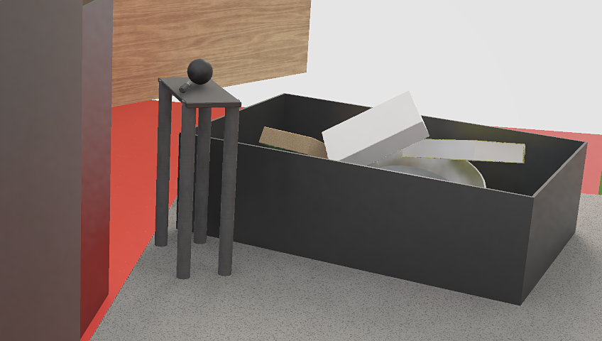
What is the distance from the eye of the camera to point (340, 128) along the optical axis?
1899mm

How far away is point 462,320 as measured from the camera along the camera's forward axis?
5.199 feet

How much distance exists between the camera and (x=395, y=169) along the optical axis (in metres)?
2.014

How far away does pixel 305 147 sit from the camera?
74.72 inches

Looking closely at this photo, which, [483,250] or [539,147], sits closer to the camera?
[483,250]

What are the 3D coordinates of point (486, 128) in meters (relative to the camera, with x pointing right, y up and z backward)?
(0.341, 0.078, -2.022)

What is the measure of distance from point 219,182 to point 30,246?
1.336 feet

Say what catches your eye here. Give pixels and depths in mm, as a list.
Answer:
- book (466,150): 1819 mm

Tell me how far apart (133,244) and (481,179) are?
2543mm

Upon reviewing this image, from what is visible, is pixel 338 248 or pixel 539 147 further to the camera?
pixel 539 147

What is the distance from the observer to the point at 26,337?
201.5cm

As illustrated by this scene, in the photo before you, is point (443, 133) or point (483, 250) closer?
point (483, 250)

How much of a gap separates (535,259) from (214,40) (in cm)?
548.9

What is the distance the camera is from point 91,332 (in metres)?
3.491

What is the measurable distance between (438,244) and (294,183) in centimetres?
25.2

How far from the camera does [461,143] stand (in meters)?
1.829

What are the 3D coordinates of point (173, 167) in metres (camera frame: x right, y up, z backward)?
(-0.617, 0.015, -5.336)

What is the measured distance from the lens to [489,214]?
163.7cm
